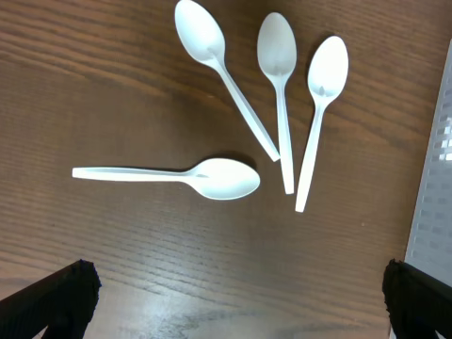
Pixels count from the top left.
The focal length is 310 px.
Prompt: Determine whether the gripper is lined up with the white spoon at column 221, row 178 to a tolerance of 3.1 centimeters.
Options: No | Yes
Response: No

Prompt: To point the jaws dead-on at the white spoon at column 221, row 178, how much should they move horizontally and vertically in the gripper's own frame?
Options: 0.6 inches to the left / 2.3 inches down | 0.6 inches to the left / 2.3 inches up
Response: 0.6 inches to the left / 2.3 inches down

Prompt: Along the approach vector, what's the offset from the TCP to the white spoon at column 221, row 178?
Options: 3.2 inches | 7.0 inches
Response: 7.0 inches

